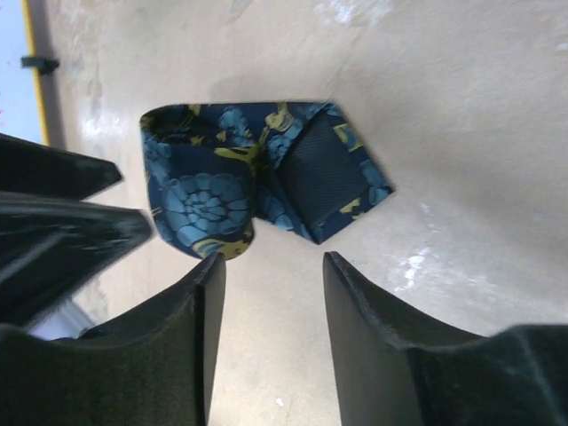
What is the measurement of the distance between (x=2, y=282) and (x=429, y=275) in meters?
0.18

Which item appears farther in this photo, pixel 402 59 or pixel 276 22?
pixel 276 22

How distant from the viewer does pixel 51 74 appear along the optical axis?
1.638 ft

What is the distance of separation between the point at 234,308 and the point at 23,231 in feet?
0.62

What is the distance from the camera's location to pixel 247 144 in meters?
0.24

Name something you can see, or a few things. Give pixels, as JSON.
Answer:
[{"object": "navy tie", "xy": [249, 178]}]

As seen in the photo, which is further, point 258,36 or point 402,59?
point 258,36

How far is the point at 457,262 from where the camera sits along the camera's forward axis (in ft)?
0.57

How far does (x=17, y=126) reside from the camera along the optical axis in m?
0.49

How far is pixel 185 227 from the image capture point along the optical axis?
210mm

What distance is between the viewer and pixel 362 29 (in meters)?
0.19

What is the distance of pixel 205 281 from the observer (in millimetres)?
109

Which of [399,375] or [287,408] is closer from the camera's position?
[399,375]

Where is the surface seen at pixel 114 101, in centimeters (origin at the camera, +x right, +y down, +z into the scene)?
(-17.2, -11.3, 38.9)

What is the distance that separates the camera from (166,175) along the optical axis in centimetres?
20.6

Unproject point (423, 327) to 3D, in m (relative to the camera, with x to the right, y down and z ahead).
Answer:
(0.028, 0.023, 0.077)

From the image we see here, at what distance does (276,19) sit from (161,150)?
10.2 cm

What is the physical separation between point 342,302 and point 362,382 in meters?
0.03
